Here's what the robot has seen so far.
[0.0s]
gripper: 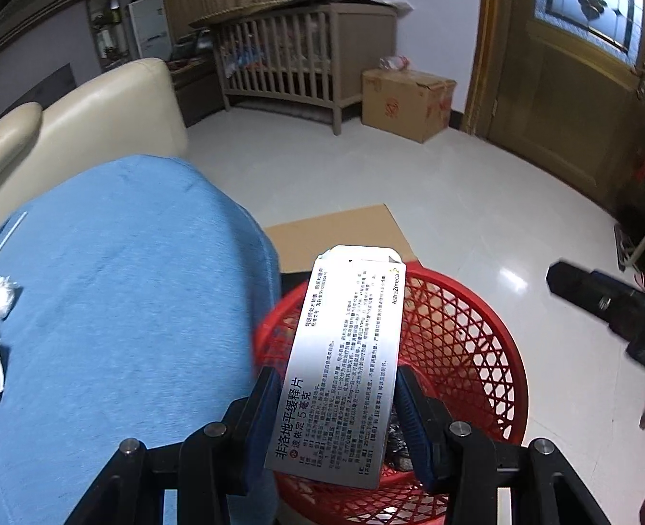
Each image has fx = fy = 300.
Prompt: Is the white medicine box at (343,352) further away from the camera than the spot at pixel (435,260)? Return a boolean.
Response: false

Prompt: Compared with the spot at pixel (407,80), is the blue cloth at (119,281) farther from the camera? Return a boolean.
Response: false

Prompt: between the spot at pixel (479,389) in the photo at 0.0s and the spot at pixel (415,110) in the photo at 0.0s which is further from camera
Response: the spot at pixel (415,110) in the photo at 0.0s

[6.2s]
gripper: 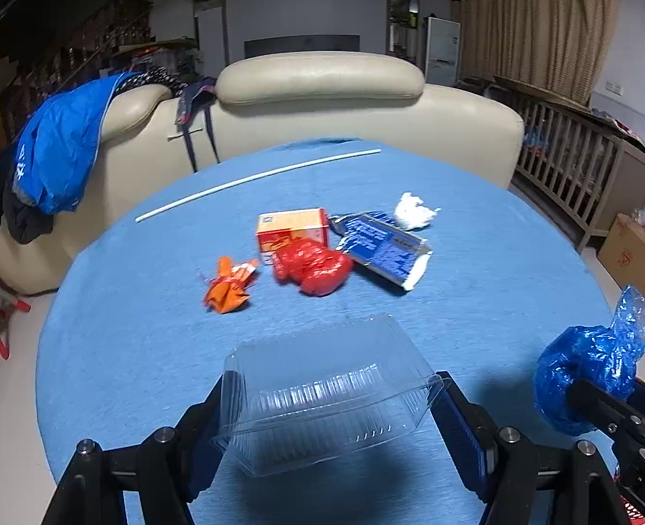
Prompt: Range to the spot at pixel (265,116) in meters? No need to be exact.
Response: 0.66 metres

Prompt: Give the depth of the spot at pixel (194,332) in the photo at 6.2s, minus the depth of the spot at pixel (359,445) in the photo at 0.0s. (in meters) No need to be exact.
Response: 0.19 metres

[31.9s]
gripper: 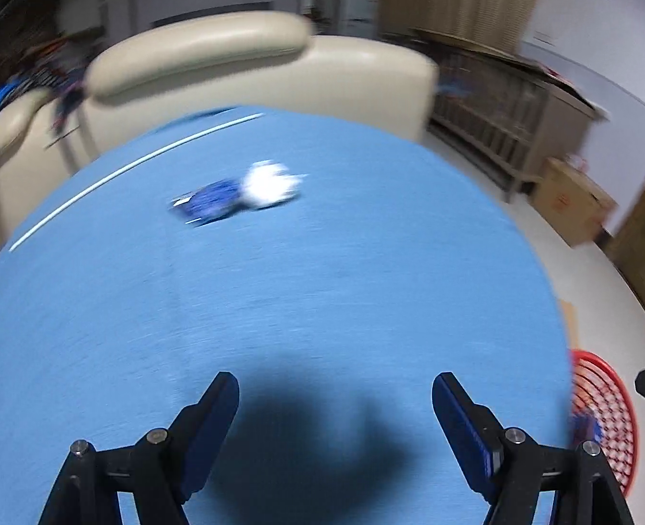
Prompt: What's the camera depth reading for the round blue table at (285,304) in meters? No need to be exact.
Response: 0.25 metres

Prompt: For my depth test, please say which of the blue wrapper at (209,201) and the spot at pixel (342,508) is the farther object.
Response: the blue wrapper at (209,201)

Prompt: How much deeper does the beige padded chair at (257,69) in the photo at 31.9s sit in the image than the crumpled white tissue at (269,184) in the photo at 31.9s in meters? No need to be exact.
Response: 0.22 metres

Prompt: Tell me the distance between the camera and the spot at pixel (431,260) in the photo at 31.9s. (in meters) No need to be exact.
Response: 0.30 metres

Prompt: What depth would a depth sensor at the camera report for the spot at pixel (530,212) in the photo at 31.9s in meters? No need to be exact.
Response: 1.51 metres

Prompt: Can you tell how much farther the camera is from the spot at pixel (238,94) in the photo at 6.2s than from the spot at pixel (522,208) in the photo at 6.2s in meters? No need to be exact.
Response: 0.13 metres

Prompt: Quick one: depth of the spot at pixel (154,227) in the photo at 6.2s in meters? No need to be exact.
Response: 0.44 metres

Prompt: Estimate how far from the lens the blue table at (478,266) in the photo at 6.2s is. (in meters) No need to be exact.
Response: 0.34 metres

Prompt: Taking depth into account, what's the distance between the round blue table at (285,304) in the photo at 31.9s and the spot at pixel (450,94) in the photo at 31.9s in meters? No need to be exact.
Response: 2.22 metres

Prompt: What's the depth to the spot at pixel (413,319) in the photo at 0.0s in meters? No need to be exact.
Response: 0.30 metres

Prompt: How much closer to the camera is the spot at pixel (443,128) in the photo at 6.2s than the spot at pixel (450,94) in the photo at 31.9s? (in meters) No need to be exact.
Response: 1.09 metres

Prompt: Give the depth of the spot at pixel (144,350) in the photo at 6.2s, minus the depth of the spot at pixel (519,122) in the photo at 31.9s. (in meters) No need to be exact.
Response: -1.04 metres

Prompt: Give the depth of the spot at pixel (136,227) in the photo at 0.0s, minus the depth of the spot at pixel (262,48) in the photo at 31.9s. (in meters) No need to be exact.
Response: -0.22 metres

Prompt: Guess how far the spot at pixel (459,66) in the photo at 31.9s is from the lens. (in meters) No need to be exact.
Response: 1.57 metres

